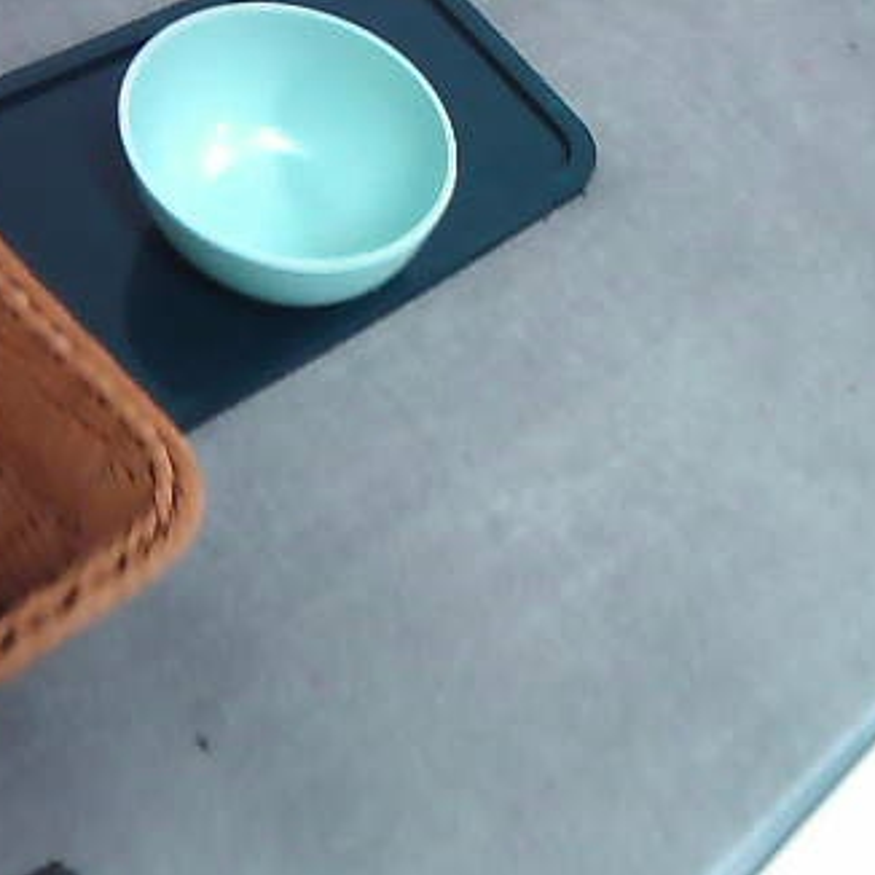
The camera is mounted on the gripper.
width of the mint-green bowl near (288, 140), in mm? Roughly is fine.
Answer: Approximately 122 mm
